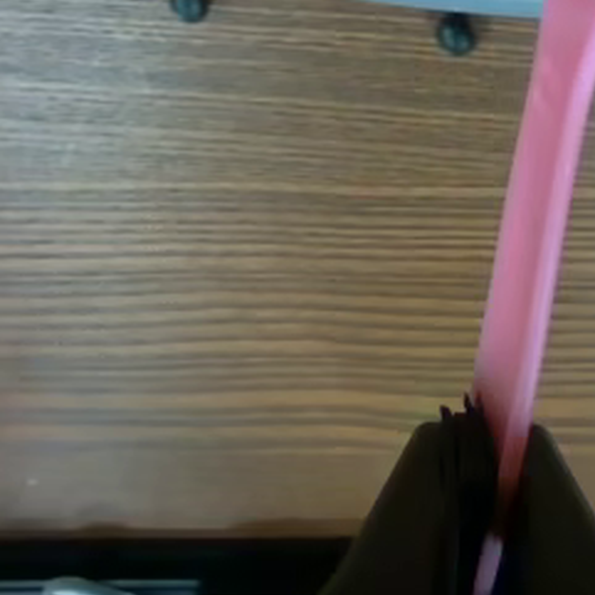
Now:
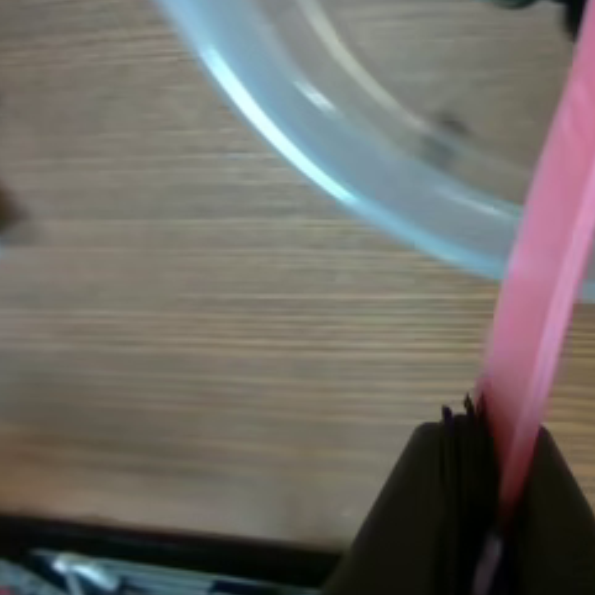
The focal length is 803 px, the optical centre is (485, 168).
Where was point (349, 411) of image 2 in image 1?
[53, 338]
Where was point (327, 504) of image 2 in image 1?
[12, 473]
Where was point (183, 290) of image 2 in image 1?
out of view
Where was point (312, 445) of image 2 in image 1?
[1, 389]
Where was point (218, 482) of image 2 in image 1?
out of view
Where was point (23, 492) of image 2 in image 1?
out of view
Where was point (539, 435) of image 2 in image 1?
on the gripper
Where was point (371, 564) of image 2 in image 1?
on the gripper
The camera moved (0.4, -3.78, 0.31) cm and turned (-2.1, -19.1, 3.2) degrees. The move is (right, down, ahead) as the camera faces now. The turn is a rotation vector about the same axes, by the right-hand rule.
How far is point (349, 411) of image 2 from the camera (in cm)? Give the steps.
In image 1: (53, 338)
Lens distortion: small
Corrected for the turn = (53, 338) rotated by (2.1, 19.1, -3.2) degrees = (365, 305)
Disparity in y = 305 - 411 = -106 px
Pixels from centre = 305 - 168 = 137 px
Depth = (focal length * move down - pixels from centre * move ahead) / disparity = (803 * (-3.78) - 137 * 0.31) / (-106) = (-3035.34 - 42.47) / (-106) = -3077.81 / (-106) = 29.0 cm
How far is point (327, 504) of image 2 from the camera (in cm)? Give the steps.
In image 1: (12, 473)
Lens distortion: small
Corrected for the turn = (12, 473) rotated by (2.1, 19.1, -3.2) degrees = (340, 422)
Disparity in y = 422 - 504 = -82 px
Pixels from centre = 422 - 168 = 254 px
Depth = (focal length * move down - pixels from centre * move ahead) / disparity = (803 * (-3.78) - 254 * 0.31) / (-82) = (-3035.34 - 78.74) / (-82) = -3114.08 / (-82) = 38.0 cm
